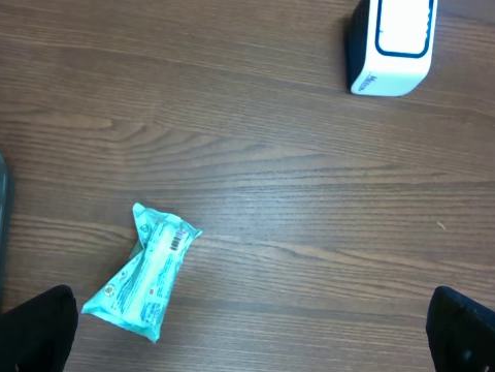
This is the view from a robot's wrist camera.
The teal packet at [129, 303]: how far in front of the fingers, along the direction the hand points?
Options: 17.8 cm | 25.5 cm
17.8 cm
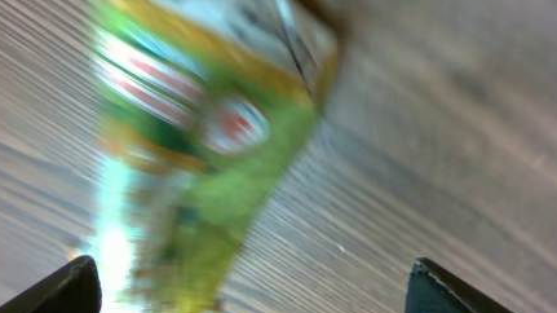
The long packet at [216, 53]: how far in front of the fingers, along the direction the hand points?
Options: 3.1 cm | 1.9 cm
3.1 cm
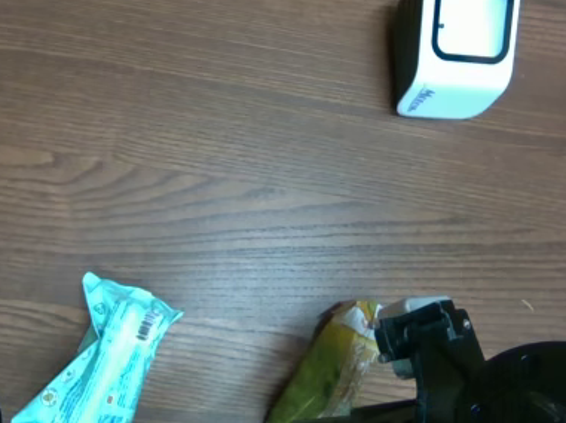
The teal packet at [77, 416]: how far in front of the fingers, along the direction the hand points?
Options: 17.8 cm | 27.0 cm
17.8 cm
